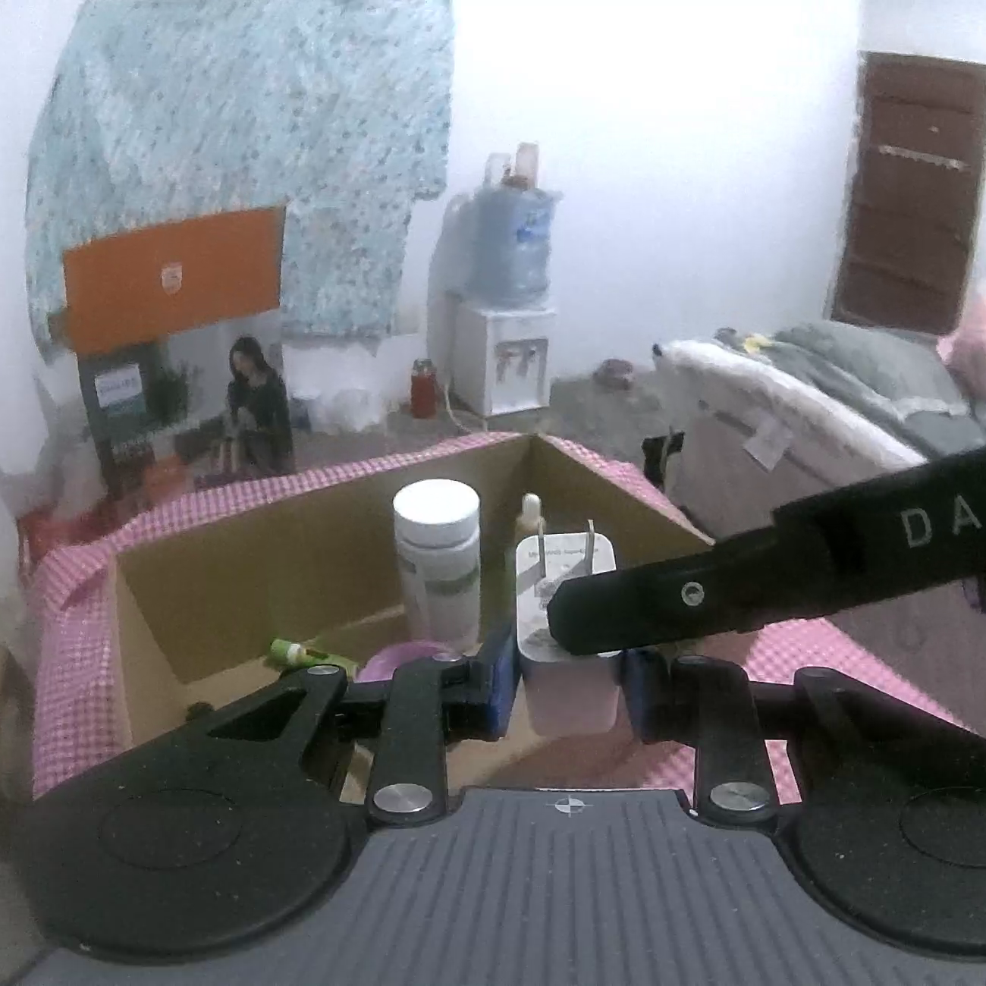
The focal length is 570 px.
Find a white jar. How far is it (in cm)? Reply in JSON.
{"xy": [438, 535], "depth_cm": 31.0}
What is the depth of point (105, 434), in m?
0.793
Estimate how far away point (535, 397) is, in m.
1.864
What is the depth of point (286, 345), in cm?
151.7
